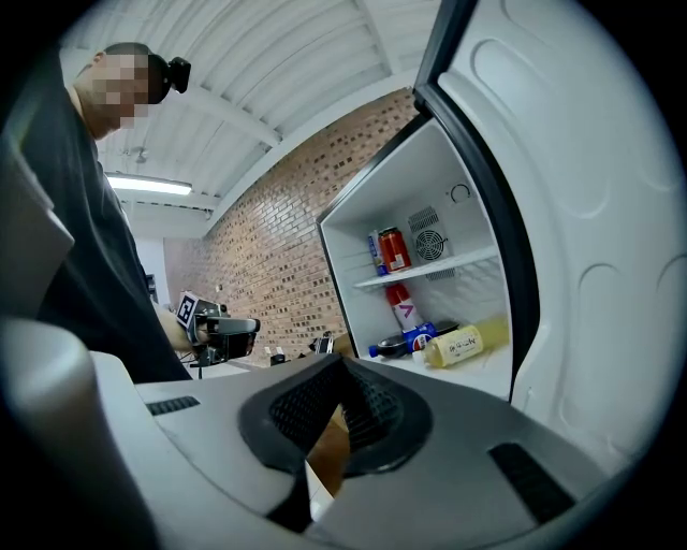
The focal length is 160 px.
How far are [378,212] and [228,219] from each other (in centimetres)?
278.1

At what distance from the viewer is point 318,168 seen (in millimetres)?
1457

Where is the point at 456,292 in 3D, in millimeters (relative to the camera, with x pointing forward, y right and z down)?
(395, 319, 60)

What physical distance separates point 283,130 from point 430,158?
227.0 centimetres

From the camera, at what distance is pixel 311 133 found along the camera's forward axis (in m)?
1.456

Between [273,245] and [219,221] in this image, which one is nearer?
[273,245]

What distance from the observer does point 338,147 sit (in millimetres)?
1339

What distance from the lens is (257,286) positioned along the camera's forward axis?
6.679ft

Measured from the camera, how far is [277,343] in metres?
1.974

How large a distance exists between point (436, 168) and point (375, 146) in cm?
126.6

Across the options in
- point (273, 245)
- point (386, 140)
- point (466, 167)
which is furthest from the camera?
point (273, 245)

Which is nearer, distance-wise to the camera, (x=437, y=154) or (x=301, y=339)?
(x=437, y=154)

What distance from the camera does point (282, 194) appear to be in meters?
1.695

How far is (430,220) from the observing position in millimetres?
412

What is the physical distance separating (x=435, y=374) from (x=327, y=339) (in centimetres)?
62.9

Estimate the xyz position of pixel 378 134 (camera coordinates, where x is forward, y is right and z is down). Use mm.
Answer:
(1167, 320, -1207)

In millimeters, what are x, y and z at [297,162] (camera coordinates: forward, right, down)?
(1569, -491, -1202)

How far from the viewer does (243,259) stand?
7.022 ft

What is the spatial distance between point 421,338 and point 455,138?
416mm

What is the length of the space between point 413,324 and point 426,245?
0.243 meters

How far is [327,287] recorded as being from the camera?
5.002 feet

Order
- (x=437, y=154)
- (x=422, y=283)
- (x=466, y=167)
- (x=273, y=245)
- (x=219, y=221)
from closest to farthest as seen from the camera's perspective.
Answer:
(x=466, y=167) → (x=437, y=154) → (x=422, y=283) → (x=273, y=245) → (x=219, y=221)

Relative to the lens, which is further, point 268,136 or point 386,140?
point 268,136
